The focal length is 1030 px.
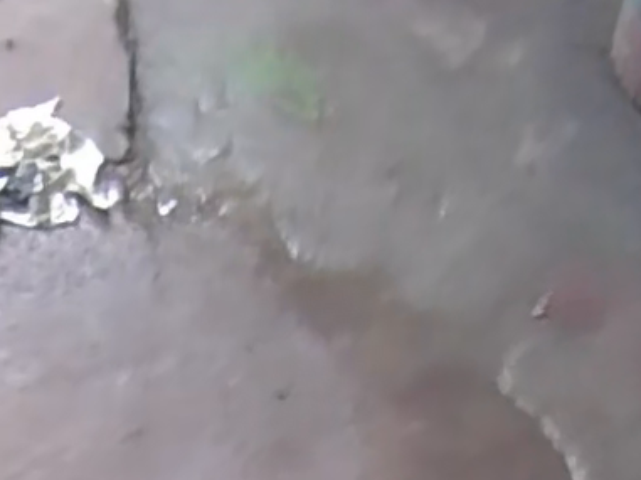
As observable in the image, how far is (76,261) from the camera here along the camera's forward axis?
67.90 inches

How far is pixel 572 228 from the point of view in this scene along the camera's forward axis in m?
1.849

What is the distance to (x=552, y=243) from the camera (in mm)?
1834

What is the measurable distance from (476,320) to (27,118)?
2.874ft

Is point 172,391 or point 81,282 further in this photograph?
point 81,282

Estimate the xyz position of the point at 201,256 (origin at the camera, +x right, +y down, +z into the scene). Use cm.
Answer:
(-20.8, 2.9, 178.9)

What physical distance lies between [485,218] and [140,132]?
66.2 cm

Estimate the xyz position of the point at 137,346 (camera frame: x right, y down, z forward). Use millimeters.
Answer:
(-285, 165, 1597)

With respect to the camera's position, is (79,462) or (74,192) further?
(74,192)

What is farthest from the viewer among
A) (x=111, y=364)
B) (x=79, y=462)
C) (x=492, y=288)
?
(x=492, y=288)

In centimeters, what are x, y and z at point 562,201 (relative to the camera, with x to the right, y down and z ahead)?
(44.3, -7.1, 189.1)

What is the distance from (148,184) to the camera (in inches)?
72.38

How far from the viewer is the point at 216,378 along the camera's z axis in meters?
1.570

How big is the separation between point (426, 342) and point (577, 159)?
524mm

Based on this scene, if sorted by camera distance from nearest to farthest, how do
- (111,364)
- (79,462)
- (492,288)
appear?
(79,462) < (111,364) < (492,288)

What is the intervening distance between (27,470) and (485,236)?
0.878m

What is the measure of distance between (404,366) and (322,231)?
317mm

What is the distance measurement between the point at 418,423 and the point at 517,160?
1.988 feet

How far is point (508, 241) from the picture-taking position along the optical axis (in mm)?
1841

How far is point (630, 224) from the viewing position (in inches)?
73.32

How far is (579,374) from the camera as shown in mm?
1672

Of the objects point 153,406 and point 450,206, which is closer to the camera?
point 153,406

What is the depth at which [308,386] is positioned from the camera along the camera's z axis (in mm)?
1607
